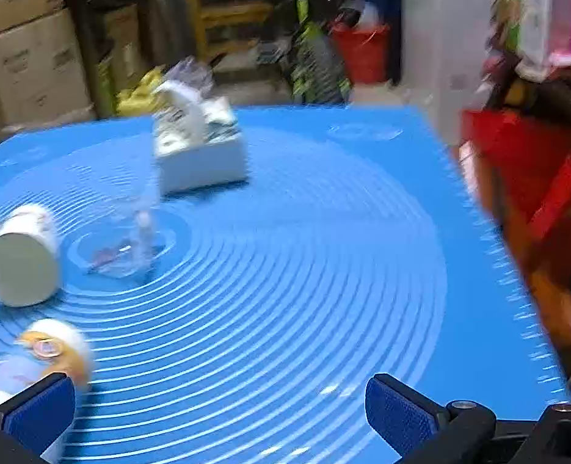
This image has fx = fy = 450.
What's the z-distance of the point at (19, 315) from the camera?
The point at (19, 315) sits about 319 millimetres away.
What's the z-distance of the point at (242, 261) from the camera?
The point at (242, 261) sits about 369 millimetres away.
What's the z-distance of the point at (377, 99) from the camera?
The point at (377, 99) sits about 1943 millimetres away.
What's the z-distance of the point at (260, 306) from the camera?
The point at (260, 306) sits about 323 millimetres away.
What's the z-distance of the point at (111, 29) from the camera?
The point at (111, 29) sits about 1530 millimetres away.
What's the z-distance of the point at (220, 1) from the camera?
The point at (220, 1) sits about 2896 millimetres away.
